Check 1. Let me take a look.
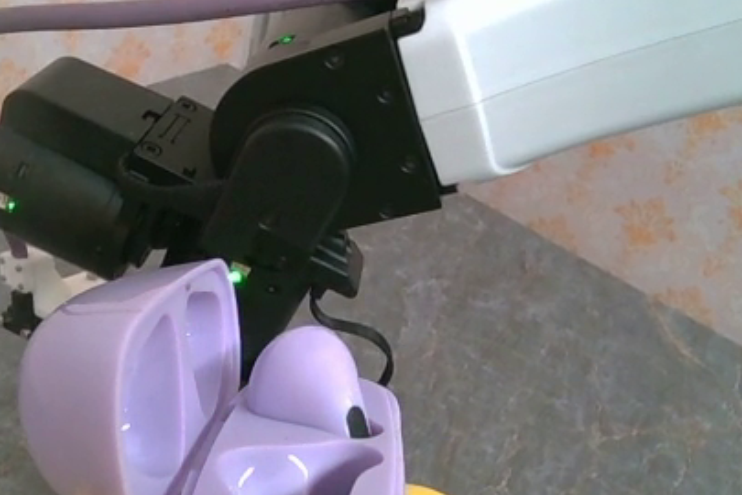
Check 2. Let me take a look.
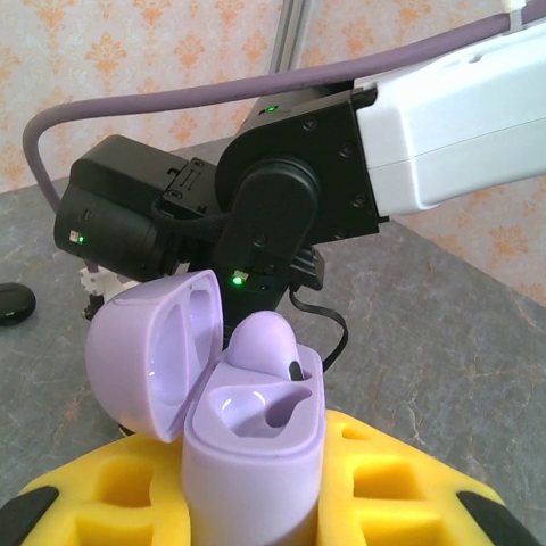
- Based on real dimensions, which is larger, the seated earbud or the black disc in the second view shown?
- The black disc
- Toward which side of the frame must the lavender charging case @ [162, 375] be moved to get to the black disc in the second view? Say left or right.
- Left
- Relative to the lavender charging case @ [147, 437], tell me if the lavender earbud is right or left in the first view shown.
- Right
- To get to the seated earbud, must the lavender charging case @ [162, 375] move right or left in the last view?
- Right
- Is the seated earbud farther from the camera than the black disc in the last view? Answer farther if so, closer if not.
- Closer
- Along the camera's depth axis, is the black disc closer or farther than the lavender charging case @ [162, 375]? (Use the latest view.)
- Farther
